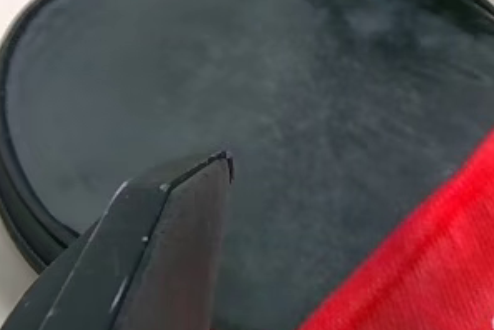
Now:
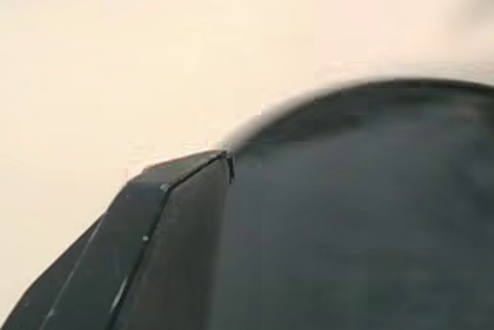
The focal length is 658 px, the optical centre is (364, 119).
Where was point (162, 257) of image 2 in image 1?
on the gripper
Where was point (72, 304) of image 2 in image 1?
on the gripper
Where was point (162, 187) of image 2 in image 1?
on the gripper
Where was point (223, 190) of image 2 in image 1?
on the gripper
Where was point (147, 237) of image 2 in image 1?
on the gripper
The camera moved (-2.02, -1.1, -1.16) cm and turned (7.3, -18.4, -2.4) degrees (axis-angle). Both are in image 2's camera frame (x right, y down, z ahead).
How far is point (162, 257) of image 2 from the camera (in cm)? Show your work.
Match in image 1: it moves with the camera, so can't triangulate
Depth ≈ 7.1 cm
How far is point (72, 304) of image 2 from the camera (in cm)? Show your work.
Match in image 1: it moves with the camera, so can't triangulate
Depth ≈ 6.3 cm
